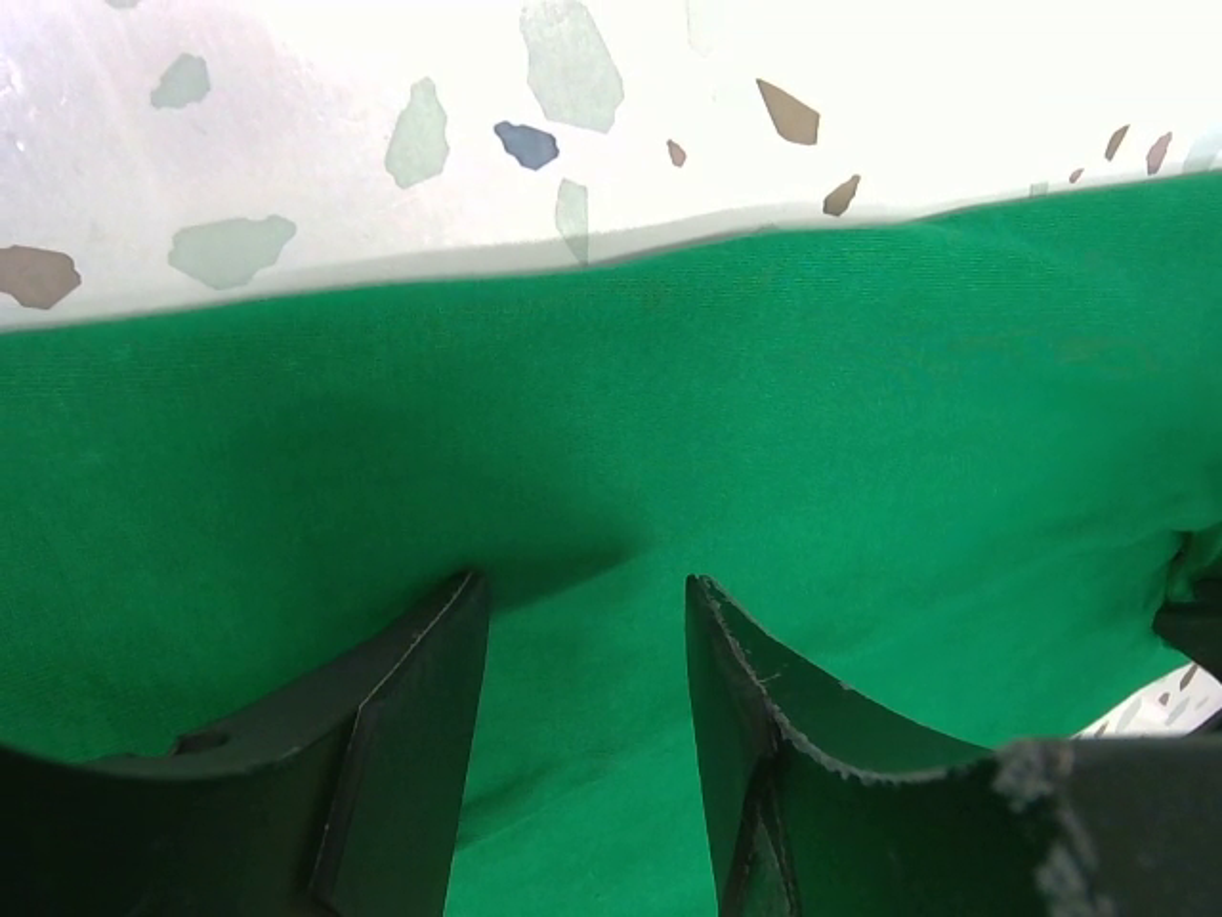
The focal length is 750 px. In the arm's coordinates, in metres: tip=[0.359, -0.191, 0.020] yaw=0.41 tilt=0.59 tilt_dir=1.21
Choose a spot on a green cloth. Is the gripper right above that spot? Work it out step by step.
Green cloth: at (930, 438)
Where the gripper would land: (562, 561)
Gap right in the image: about 0.104 m
Gap up in the image: about 0.009 m
Image right, in the arm's axes = (cos(yaw), sin(yaw)) = (cos(0.41), sin(0.41)) = (0.917, 0.399)
Image up, in the arm's axes = (-sin(yaw), cos(yaw)) = (-0.399, 0.917)
Move = gap right * image right + gap up * image up = 0.104 * (0.917, 0.399) + 0.009 * (-0.399, 0.917) = (0.092, 0.050) m
New position = tip + move = (0.359, -0.191) + (0.092, 0.050) = (0.451, -0.141) m
Distance to move = sqrt(0.092^2 + 0.050^2) = 0.105 m
Lined up (within 0.02 m)? 0.105 >= 0.02, so no
